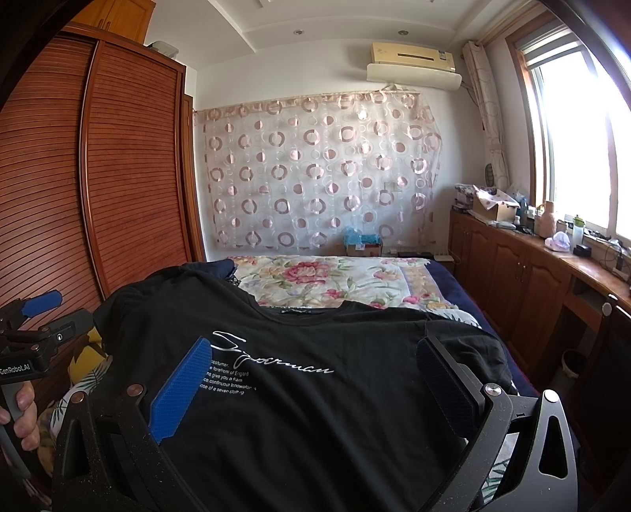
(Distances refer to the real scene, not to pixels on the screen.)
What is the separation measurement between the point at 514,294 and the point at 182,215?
201.7cm

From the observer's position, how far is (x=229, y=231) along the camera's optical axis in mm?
2333

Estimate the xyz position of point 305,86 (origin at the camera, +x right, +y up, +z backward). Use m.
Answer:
(-0.080, 1.660, -1.767)

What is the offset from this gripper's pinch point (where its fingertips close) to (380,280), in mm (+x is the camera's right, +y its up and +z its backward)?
(329, -15, -1082)

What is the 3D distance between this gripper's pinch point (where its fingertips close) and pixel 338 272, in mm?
1213

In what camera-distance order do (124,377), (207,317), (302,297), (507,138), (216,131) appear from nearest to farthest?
(124,377) → (207,317) → (302,297) → (507,138) → (216,131)

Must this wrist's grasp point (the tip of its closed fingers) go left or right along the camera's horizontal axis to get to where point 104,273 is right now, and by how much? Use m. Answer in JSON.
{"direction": "left", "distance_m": 0.917}

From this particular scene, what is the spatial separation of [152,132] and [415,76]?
2003mm

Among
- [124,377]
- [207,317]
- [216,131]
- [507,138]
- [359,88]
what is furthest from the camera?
[216,131]

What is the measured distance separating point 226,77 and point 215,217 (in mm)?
1524

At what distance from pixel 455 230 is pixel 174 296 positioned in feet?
7.022

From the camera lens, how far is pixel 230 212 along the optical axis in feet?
7.417

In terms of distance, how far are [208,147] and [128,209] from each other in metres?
1.484

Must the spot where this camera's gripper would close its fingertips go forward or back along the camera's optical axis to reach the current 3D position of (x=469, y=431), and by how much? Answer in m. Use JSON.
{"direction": "back", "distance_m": 0.071}

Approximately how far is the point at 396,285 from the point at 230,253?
1.808m

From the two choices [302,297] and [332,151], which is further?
[332,151]

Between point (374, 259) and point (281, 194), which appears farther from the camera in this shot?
point (281, 194)

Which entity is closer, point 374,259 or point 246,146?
point 374,259

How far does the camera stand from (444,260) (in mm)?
1942

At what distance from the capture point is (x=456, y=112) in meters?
1.593

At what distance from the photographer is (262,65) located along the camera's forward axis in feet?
5.685

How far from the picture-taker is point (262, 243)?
2.322m

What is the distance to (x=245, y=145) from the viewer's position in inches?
79.15

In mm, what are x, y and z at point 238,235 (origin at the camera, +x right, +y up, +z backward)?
(-749, 340, -2331)

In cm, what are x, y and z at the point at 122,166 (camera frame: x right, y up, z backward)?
(-91.0, 49.1, -82.1)

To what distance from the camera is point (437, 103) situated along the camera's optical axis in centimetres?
160.8

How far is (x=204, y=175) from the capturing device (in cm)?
216.2
